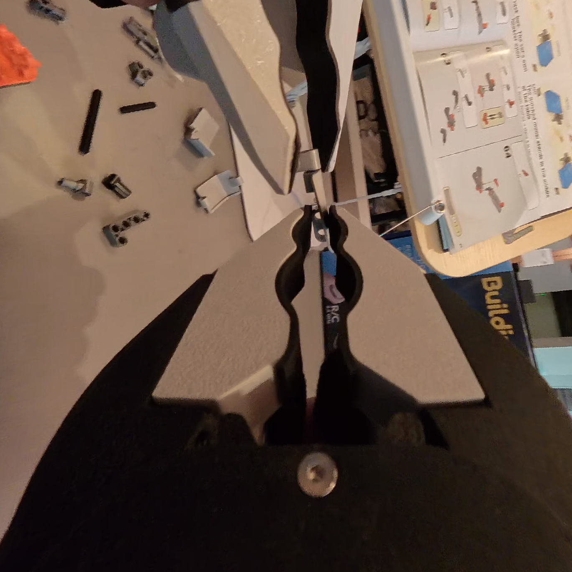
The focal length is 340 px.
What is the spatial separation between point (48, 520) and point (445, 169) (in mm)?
319

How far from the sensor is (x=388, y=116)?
28.2cm

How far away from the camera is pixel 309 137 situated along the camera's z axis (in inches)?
18.34

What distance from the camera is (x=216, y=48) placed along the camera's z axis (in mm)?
87

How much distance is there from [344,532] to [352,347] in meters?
0.033

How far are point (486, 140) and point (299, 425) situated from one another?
11.74 inches

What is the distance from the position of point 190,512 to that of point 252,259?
0.205ft

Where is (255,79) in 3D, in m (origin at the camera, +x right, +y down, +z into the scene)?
(-0.009, -0.062, 0.094)

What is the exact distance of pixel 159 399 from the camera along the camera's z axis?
0.070 metres

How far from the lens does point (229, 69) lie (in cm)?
9.1

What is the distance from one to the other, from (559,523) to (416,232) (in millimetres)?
283

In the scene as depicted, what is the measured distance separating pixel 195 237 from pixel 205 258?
0.063 feet

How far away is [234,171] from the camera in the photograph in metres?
0.328

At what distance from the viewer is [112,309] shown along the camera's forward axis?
0.729 ft

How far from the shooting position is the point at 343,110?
0.391ft

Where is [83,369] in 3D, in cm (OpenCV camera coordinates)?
(-11.0, 4.3, 20.7)

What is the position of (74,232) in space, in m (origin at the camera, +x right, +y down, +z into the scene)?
(-0.121, -0.034, 0.207)

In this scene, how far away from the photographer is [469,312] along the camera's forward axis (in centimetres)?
8.0
